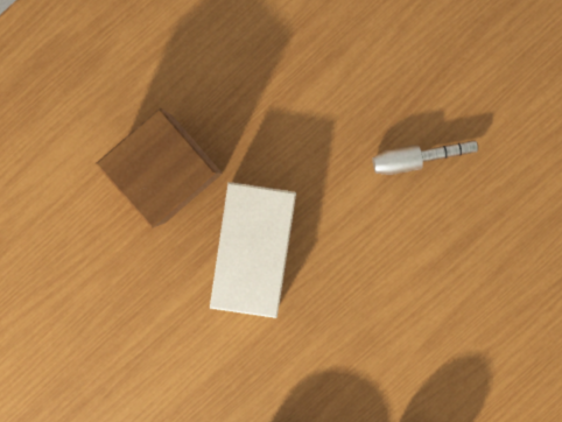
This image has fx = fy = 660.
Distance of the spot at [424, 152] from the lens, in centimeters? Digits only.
33.3
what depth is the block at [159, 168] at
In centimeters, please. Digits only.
30.3
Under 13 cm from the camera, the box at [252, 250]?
nope
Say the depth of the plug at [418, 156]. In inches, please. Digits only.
13.0
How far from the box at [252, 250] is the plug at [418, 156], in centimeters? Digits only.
9.4
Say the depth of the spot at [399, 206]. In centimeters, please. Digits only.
34.3
